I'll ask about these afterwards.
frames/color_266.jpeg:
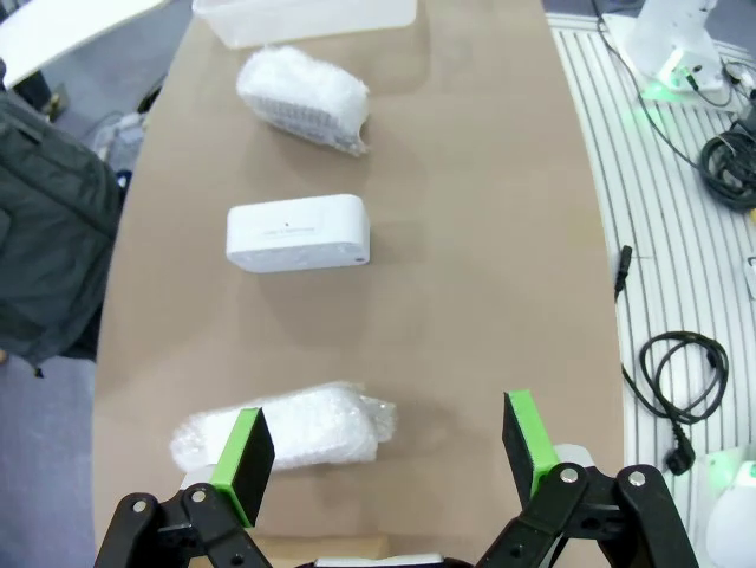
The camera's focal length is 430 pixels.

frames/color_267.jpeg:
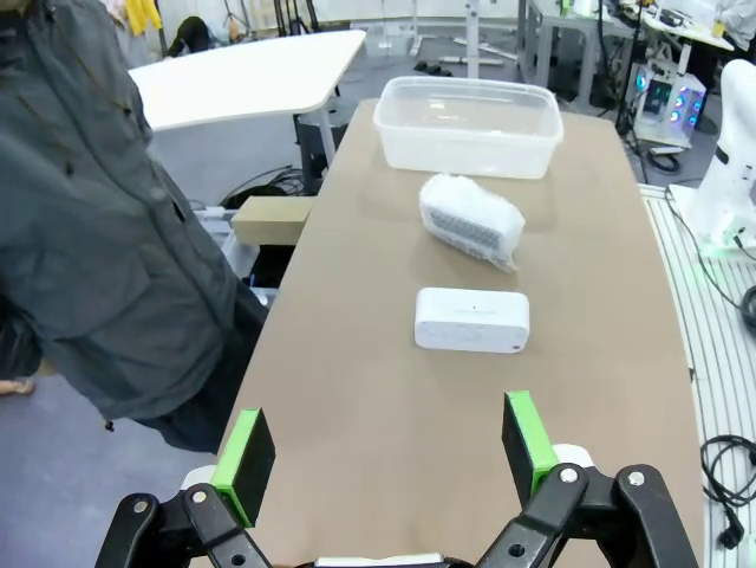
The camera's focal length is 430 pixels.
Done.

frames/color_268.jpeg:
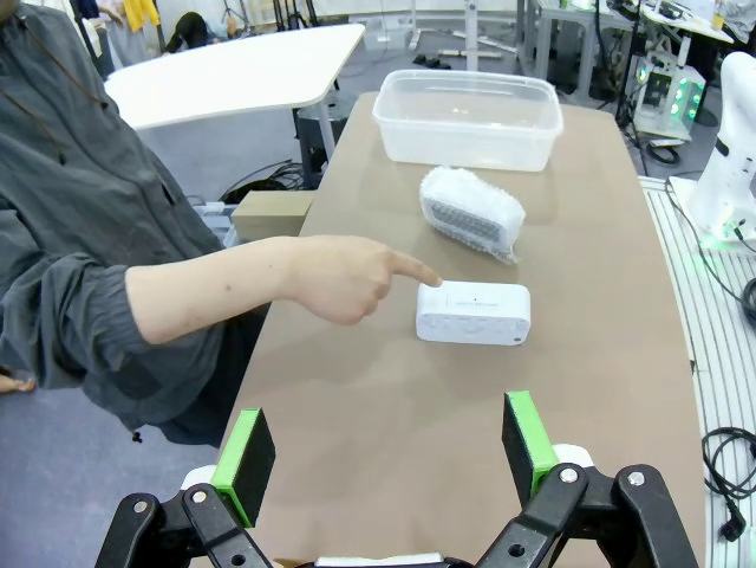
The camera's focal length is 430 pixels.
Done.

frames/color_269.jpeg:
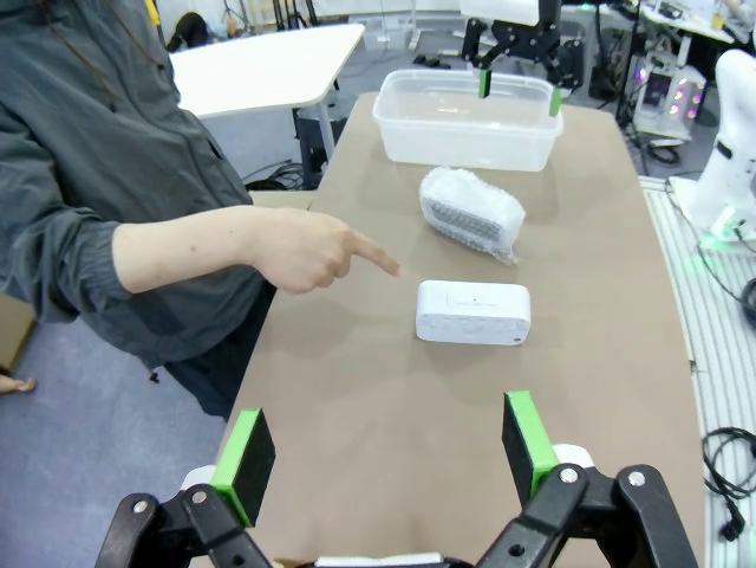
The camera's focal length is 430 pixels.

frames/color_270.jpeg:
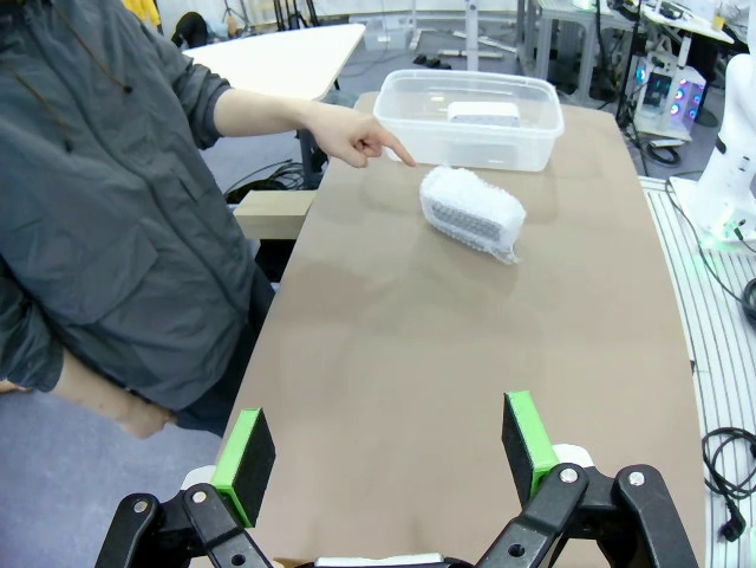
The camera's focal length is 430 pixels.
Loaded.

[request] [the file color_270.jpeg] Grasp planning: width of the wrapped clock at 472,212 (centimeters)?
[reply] 9.3
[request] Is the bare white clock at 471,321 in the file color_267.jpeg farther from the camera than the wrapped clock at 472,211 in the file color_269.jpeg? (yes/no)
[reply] no
